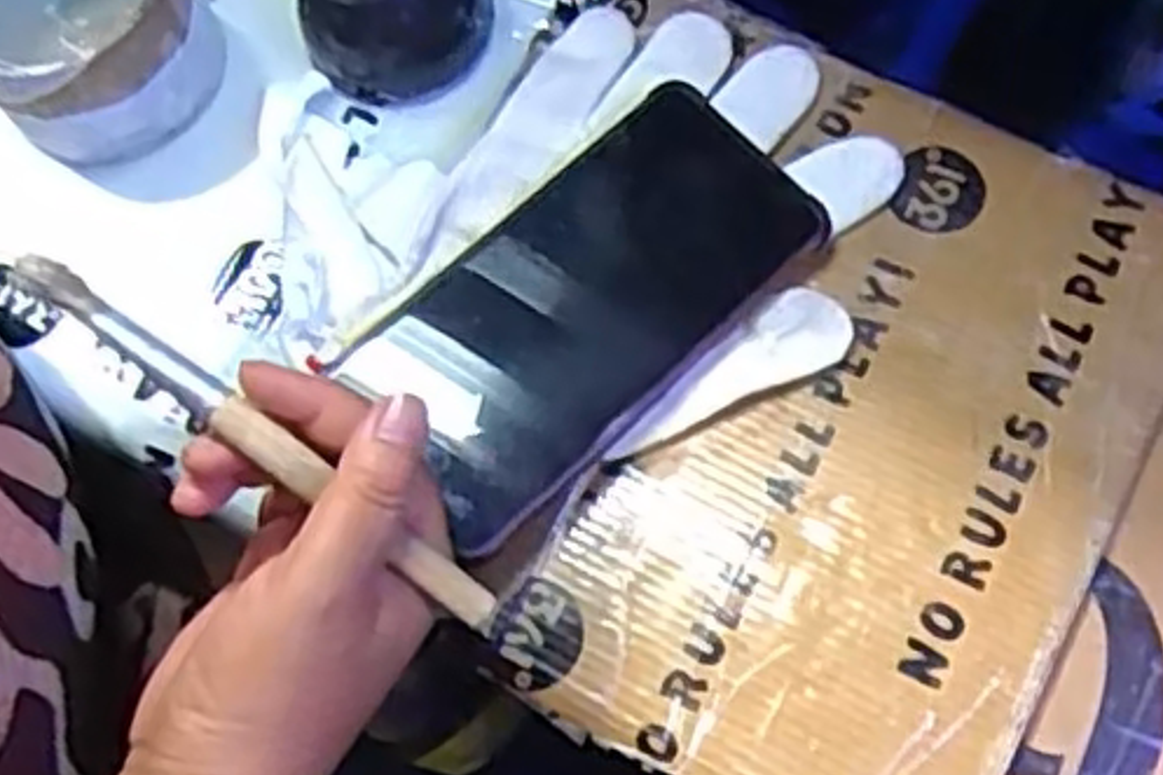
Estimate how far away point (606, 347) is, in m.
0.42
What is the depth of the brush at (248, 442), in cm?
35.9
